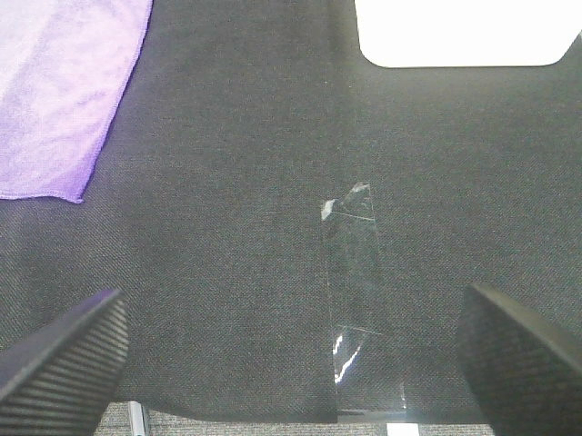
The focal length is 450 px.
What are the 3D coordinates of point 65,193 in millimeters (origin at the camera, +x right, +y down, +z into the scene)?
(-194, -7, 394)

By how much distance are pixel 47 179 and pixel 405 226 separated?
312mm

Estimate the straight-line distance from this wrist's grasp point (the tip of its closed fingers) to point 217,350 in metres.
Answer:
0.22

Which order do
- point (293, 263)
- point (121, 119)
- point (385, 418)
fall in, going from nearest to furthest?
1. point (385, 418)
2. point (293, 263)
3. point (121, 119)

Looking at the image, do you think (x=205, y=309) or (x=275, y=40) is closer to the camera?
(x=205, y=309)

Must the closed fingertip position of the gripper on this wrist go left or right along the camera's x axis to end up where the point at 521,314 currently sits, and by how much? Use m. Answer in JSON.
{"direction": "right", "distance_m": 0.049}

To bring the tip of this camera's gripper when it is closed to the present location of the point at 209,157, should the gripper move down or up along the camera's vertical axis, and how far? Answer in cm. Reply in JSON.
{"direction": "up", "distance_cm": 7.2}

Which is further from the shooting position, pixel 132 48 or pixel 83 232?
pixel 132 48

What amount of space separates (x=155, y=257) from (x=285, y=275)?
0.10 m

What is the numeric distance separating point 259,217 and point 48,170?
195 millimetres

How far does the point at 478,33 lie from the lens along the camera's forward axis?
44.7 centimetres

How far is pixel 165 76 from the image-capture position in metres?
0.47

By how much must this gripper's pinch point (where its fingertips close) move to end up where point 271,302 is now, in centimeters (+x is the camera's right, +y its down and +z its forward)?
(-1.5, 4.4, 22.1)

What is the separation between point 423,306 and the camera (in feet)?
1.12

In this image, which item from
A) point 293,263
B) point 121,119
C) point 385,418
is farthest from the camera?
point 121,119

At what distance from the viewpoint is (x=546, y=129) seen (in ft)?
1.43

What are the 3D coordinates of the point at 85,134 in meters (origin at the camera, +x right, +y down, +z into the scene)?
(-0.193, -0.064, 0.431)

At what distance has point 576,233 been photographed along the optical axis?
1.227 feet

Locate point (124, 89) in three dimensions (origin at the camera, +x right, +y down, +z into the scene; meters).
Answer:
(-0.169, -0.115, 0.464)

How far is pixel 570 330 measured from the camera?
1.089ft

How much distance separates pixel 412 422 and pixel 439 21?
351mm

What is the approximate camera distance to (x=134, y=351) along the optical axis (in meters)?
0.32

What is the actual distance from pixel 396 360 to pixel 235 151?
0.737ft

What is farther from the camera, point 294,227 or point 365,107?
point 365,107

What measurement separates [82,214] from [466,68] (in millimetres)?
400

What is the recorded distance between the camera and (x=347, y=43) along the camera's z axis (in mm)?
502

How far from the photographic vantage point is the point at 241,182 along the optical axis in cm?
40.1
